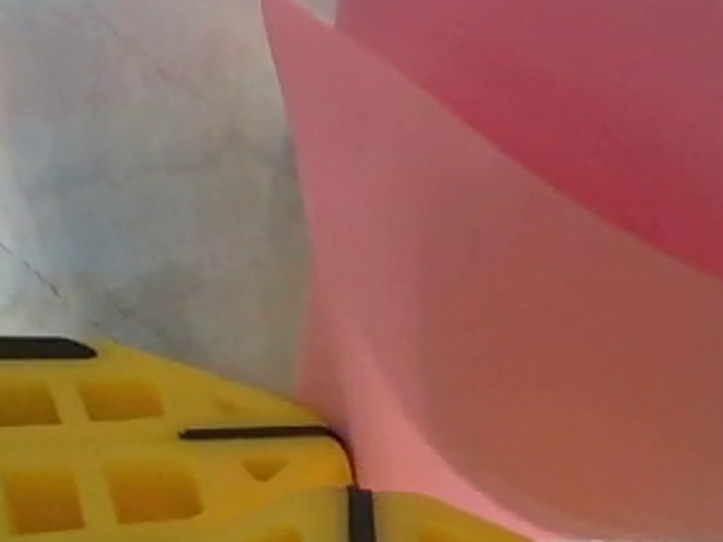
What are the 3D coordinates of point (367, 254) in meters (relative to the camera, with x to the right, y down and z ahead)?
(0.001, -0.002, 0.111)

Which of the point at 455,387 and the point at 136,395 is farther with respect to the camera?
the point at 136,395

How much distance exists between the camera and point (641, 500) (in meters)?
0.098

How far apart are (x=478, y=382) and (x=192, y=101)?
0.056m

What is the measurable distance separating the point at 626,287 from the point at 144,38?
77mm

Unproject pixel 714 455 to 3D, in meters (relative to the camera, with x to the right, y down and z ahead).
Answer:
(0.032, 0.016, 0.091)

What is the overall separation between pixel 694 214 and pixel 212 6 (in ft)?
0.215

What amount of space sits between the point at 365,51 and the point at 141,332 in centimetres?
8.1

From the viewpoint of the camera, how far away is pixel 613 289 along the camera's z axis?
0.296 ft

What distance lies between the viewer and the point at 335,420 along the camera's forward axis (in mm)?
129

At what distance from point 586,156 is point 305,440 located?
0.183ft

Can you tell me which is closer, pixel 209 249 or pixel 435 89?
pixel 435 89

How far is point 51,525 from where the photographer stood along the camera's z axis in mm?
110

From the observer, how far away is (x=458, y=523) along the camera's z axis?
84 mm

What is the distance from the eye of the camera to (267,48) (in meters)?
0.116

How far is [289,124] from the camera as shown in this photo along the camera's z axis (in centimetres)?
11.8

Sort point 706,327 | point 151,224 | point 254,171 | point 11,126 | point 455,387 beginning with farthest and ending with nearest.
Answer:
point 11,126 → point 151,224 → point 254,171 → point 455,387 → point 706,327

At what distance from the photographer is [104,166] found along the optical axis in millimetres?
154

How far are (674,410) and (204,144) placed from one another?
72 millimetres

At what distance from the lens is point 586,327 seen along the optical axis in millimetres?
94

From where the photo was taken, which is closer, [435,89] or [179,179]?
[435,89]

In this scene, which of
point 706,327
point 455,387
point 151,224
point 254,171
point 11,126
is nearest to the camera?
point 706,327

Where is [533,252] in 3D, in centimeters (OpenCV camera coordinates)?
(1.6, -0.2, 9.4)
